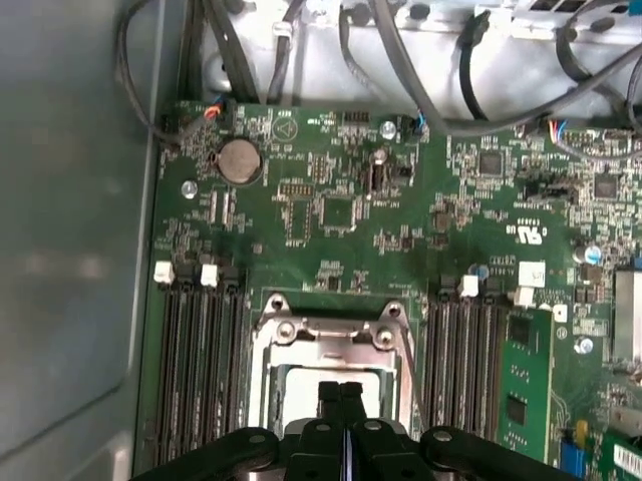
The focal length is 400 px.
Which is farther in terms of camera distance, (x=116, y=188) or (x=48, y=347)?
(x=116, y=188)

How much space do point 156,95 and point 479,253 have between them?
17.3 centimetres

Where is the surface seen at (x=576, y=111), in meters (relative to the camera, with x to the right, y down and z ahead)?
(0.137, -0.071, 0.209)

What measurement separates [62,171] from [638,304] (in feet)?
0.789

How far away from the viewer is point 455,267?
7.57 inches

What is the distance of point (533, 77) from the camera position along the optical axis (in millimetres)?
212

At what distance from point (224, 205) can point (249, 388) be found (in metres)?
0.087

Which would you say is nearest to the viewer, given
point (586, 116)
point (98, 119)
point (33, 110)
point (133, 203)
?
point (33, 110)

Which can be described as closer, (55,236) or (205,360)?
(55,236)

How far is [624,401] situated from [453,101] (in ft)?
0.559

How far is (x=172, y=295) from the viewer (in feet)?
0.610

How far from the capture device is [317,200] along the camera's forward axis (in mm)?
193

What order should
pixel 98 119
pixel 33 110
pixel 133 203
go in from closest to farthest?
pixel 33 110 < pixel 98 119 < pixel 133 203

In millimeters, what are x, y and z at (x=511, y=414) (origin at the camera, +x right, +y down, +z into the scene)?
(84, 74, 173)

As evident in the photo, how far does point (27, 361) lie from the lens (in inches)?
4.54

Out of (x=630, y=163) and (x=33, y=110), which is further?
(x=630, y=163)

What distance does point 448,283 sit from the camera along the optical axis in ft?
0.569

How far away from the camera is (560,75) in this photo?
0.212 meters

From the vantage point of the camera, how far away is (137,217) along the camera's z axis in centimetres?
18.1

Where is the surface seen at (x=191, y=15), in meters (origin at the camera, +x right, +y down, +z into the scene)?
(-0.068, -0.123, 0.210)

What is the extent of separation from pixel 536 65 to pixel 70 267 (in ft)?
0.788

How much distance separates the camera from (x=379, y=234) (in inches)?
7.58

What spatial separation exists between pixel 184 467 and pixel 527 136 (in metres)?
0.200
